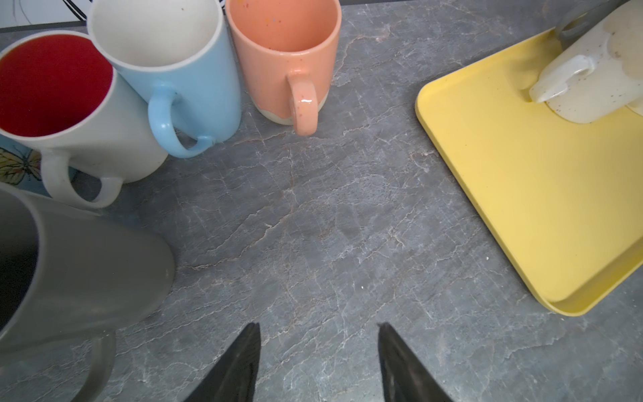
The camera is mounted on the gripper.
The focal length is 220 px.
Prompt: I want to know how far the surface at x=435, y=316 is from the camera. A rough figure will do.
Response: Roughly 215 mm.

Prompt: please estimate depth for the surface at x=404, y=206
A rough figure will do.
Response: Depth: 242 mm.

Prompt: How far into the scene is the surface at x=366, y=31, counting from the camera? A rough figure will do.
Response: Looks like 302 mm.

Prompt: Distance from camera to the surface at x=544, y=289: does it exceed 400 mm?
Response: Nope

Prompt: Quick one: depth of the surface at x=90, y=23? A rough figure will do.
Response: The camera is 141 mm from the surface at x=90, y=23.

Prompt: the depth at the surface at x=441, y=330? A rough figure will do.
Response: 212 mm or so.

Prompt: In this picture, how far from the camera is the surface at x=528, y=323? A rough figure will do.
Response: It's about 221 mm away.

Prompt: Say how far the surface at x=441, y=330 is from the surface at x=90, y=23. A rough figure will do.
Response: The distance is about 345 mm.

